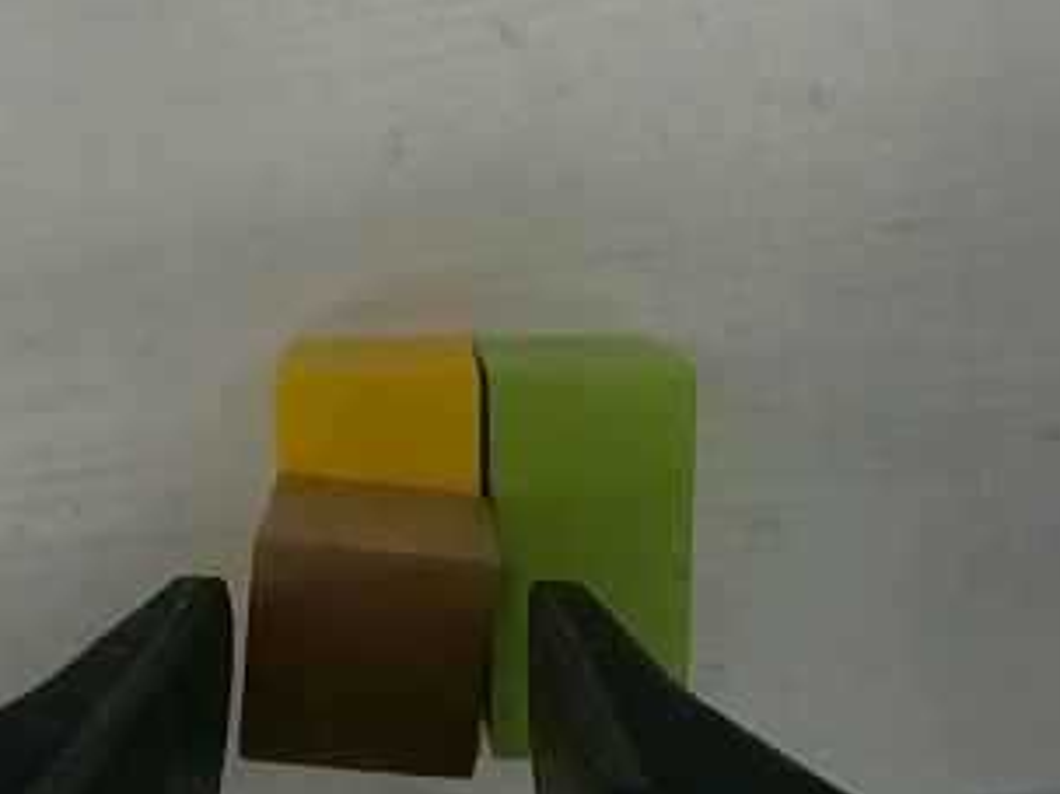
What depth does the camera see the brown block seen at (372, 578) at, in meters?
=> 0.141 meters.
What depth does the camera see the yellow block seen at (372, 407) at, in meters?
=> 0.162 meters.
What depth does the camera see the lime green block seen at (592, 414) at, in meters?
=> 0.160 meters.
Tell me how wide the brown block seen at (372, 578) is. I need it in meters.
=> 0.025 meters, roughly.
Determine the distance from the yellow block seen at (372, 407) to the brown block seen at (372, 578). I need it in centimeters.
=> ~2.8 centimeters
